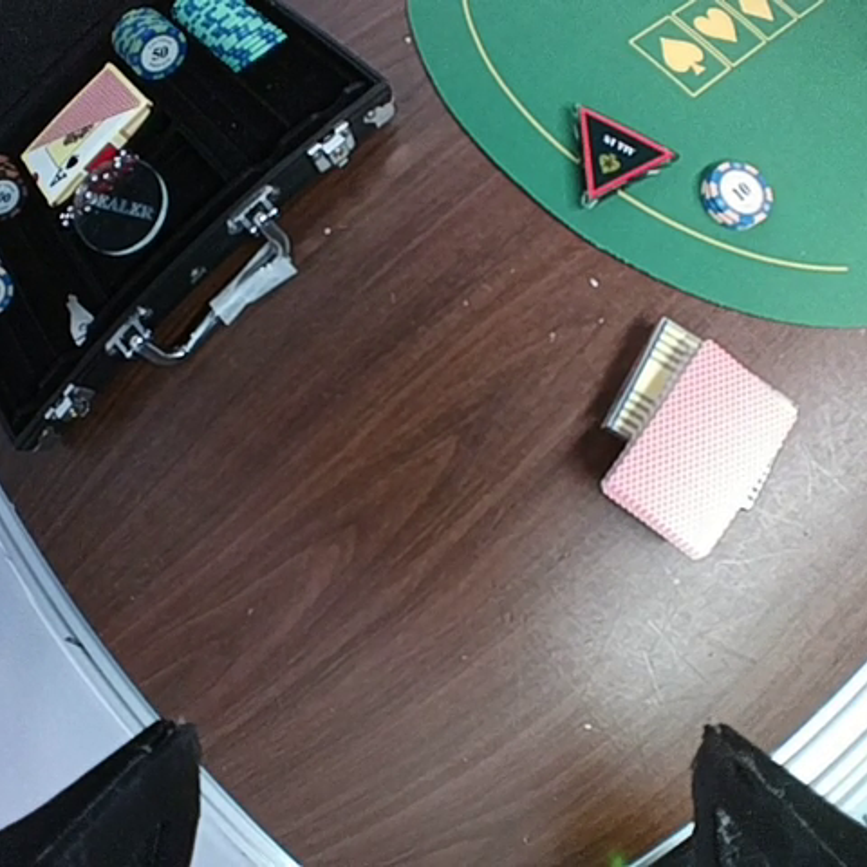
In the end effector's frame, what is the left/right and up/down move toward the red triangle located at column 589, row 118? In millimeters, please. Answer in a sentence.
The gripper should go 85 millimeters to the right and 135 millimeters up.
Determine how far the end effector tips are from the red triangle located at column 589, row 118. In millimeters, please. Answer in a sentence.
From the fingertips, the distance to the red triangle located at column 589, row 118 comes to 336 millimeters.
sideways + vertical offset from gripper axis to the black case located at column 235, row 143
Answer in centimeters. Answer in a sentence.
The gripper should go 11.9 centimeters to the left and 12.2 centimeters up.
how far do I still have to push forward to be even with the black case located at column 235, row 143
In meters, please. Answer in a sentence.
The forward offset of the black case located at column 235, row 143 from the gripper's fingertips along the gripper's axis is 0.291 meters.
